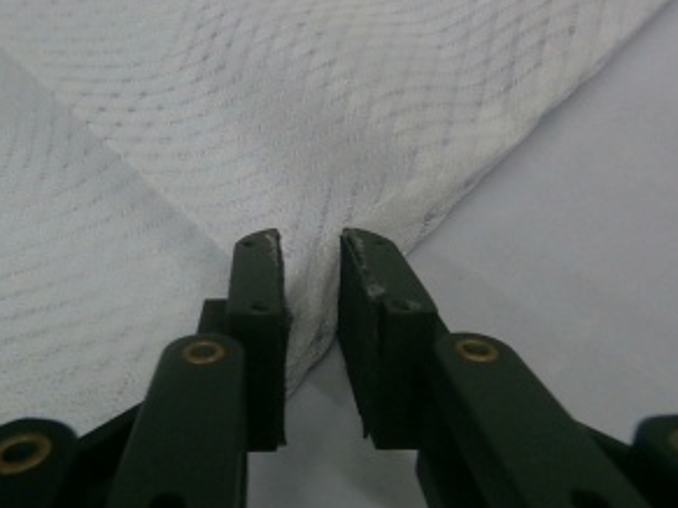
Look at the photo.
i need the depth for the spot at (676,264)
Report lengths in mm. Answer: 120 mm
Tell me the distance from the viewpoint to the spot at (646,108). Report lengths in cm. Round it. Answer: 14 cm
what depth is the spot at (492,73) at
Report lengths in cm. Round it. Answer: 13 cm
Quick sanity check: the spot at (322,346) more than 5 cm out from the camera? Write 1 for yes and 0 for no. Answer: 1
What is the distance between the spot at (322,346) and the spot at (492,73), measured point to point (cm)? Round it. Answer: 8 cm
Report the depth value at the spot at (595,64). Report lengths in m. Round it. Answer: 0.14 m
